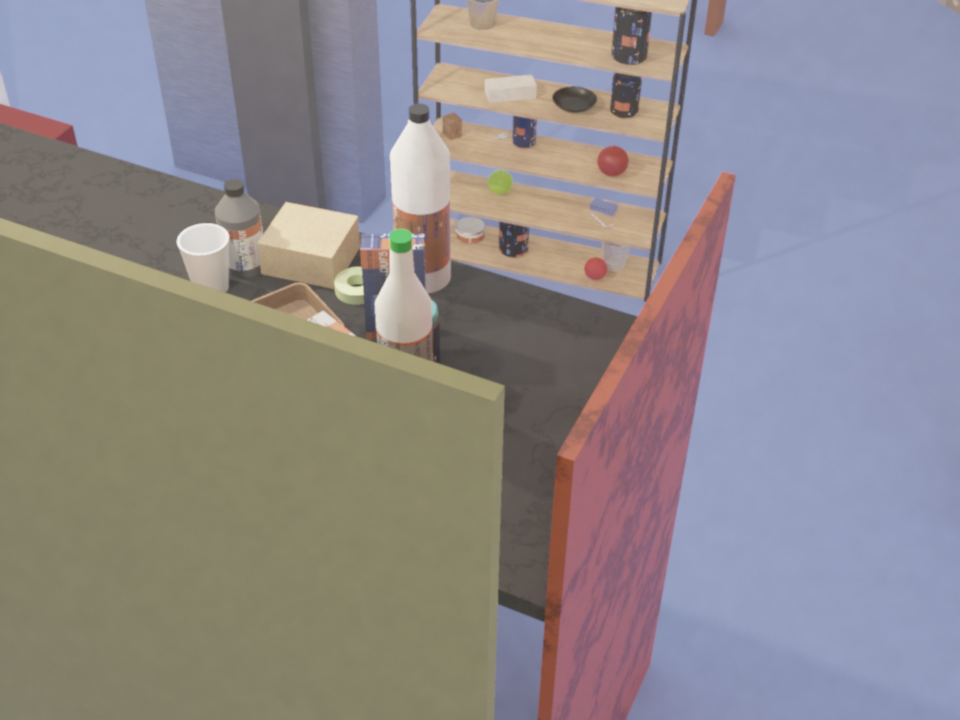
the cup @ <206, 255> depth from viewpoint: 6.4 feet
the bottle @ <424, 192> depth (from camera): 6.2 feet
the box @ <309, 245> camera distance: 6.6 feet
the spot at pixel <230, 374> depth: 3.8 feet
